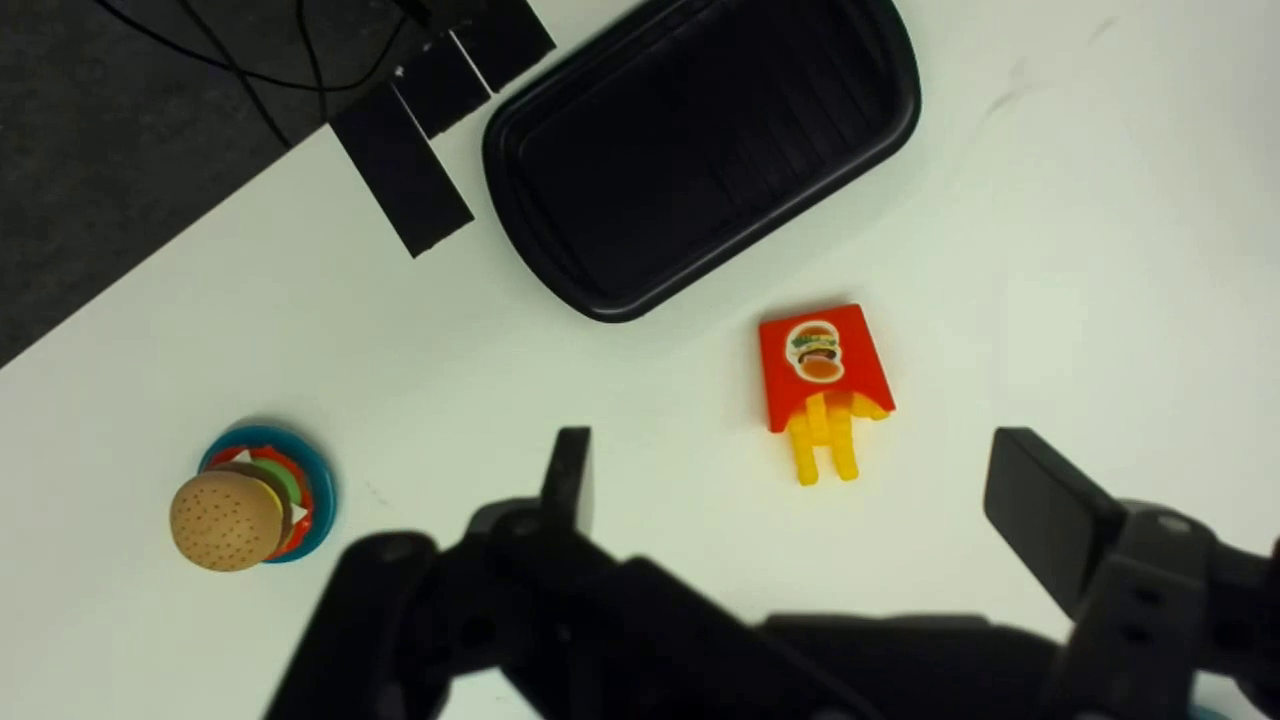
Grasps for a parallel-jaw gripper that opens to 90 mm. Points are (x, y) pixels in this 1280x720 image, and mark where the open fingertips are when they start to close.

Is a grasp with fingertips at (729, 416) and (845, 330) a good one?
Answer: No

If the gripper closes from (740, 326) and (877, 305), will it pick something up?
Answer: No

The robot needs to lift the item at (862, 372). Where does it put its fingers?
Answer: [[751, 404], [896, 386]]

